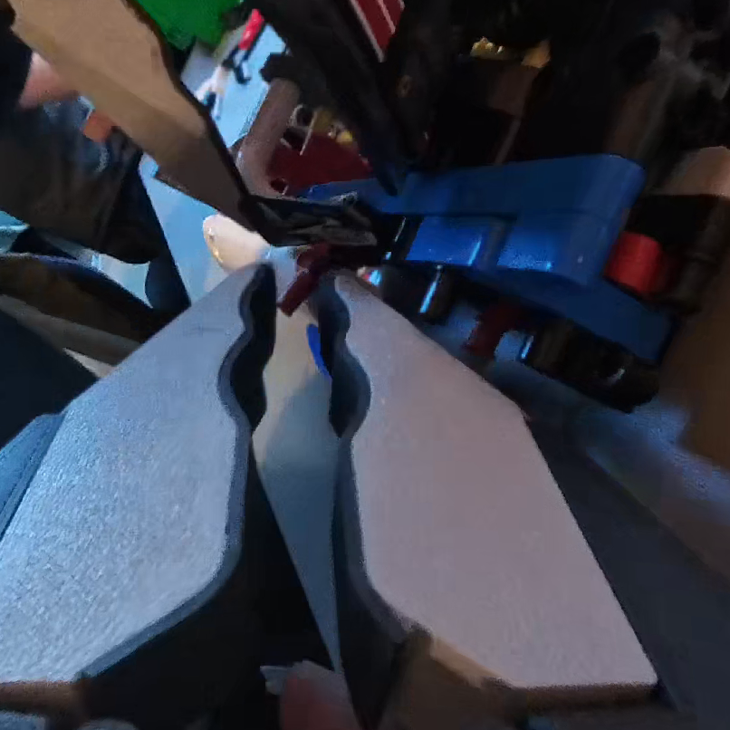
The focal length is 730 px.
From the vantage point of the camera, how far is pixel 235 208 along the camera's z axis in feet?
0.513

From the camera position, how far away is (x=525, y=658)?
0.069 m

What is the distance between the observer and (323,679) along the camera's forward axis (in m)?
0.142

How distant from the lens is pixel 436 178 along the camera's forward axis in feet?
0.394

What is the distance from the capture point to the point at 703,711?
66mm

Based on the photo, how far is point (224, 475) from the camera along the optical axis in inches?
3.36

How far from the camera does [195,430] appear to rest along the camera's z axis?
0.091m

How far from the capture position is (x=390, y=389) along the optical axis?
102 millimetres

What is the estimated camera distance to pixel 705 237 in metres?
0.107
